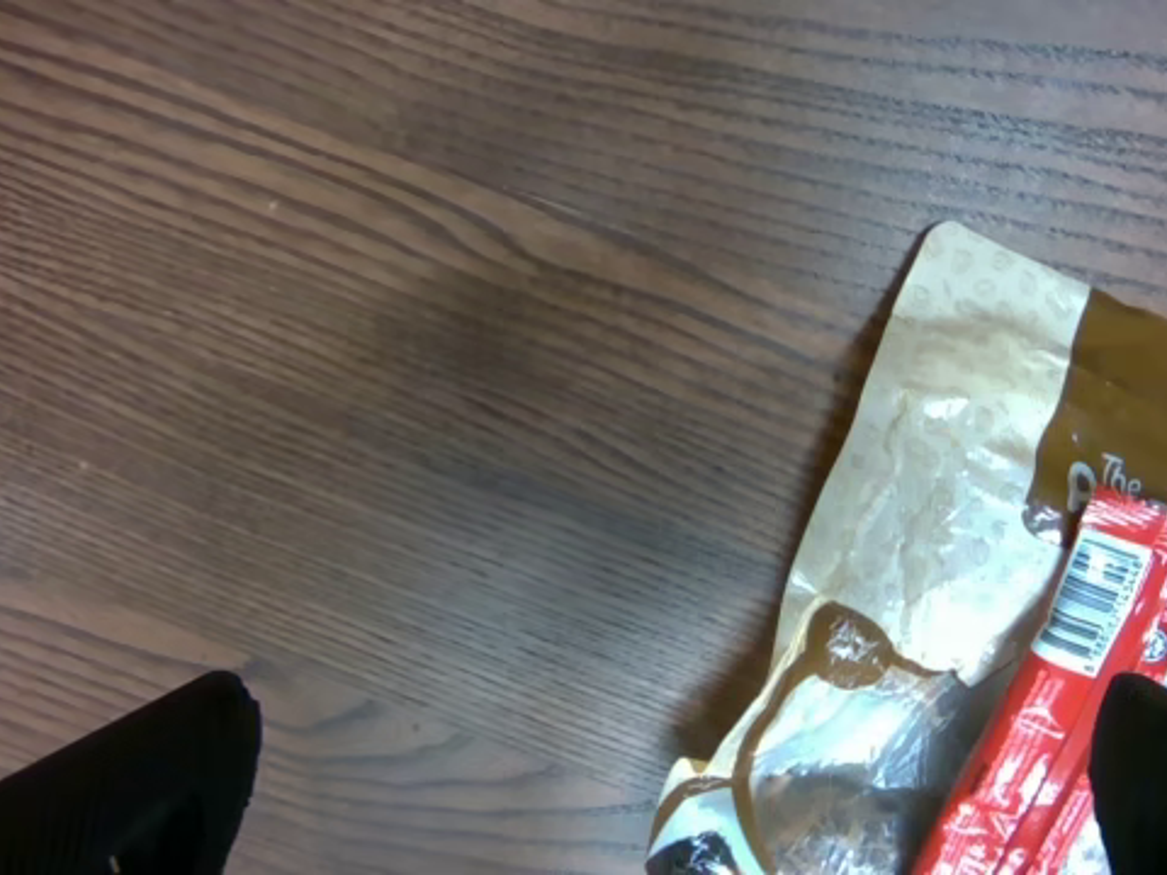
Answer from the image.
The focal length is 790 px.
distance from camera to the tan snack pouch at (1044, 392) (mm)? Around 194 mm
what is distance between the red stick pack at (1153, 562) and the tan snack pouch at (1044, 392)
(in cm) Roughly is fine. Around 5 cm
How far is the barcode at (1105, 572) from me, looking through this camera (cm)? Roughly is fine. Around 18 cm
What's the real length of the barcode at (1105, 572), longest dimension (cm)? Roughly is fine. Around 3 cm
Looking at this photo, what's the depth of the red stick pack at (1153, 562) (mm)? Around 175 mm
